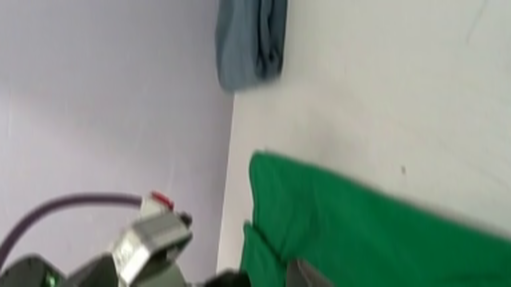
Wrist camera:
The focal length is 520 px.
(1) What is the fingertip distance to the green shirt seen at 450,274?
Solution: I estimate 4.8 inches.
